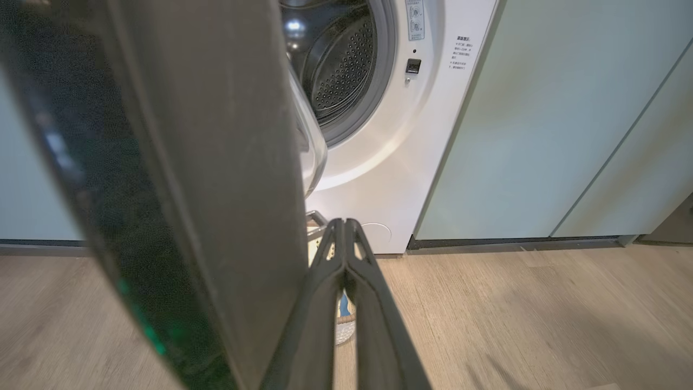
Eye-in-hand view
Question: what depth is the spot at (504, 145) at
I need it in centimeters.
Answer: Estimated at 53.8 centimeters.

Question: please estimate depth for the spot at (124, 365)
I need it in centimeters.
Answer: Somewhere near 48.3 centimeters.

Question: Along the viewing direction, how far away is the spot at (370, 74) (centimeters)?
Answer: Estimated at 45.5 centimeters.

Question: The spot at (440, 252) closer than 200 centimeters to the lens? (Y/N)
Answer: Y.

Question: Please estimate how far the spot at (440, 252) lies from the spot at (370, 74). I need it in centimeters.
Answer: About 56.7 centimeters.

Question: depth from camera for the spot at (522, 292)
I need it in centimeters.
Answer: About 70.5 centimeters.

